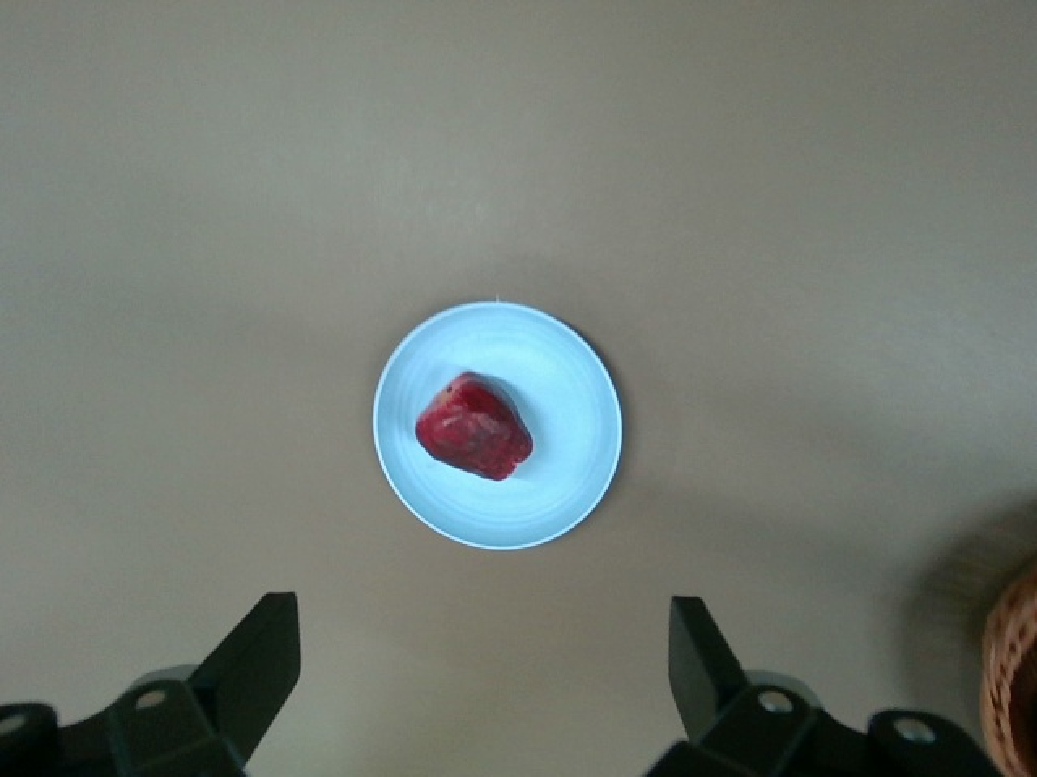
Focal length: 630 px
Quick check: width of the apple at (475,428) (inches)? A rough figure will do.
3in, roughly.

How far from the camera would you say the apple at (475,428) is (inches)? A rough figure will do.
Estimated at 18in.

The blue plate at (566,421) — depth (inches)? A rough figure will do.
It's roughly 20in from the lens.

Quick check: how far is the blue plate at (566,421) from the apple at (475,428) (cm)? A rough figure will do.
Roughly 9cm.

